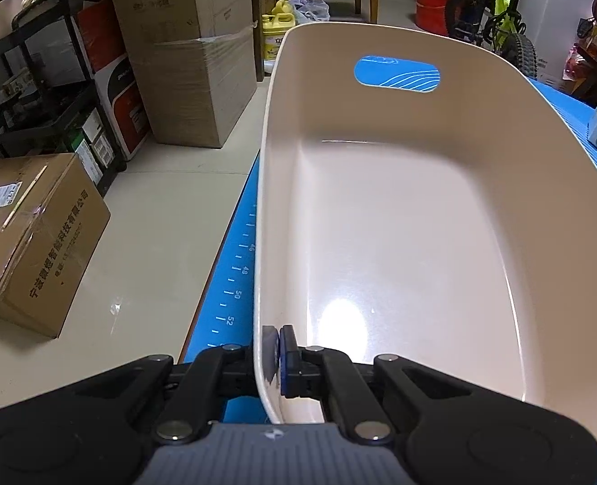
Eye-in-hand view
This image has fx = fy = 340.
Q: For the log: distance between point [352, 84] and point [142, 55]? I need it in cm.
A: 75.8cm
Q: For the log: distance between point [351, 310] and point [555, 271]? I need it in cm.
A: 15.5cm
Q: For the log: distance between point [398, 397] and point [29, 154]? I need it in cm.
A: 102.4cm
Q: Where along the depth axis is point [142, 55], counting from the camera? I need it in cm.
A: 74.5cm
